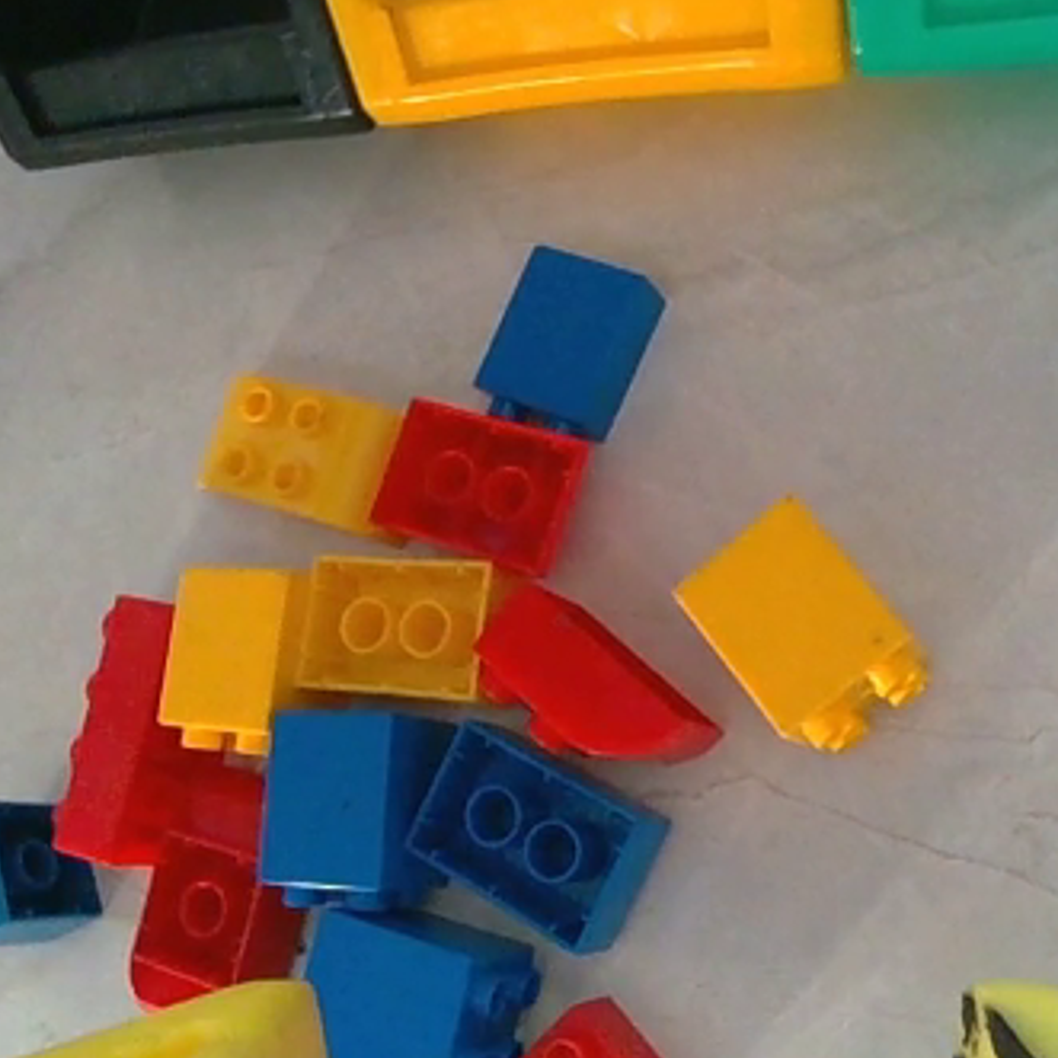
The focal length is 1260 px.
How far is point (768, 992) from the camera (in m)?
0.265
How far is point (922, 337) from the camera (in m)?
0.282
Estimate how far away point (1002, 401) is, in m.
0.273
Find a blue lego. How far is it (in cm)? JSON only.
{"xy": [580, 321], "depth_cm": 29.6}
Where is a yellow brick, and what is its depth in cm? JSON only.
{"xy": [784, 608], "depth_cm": 24.8}
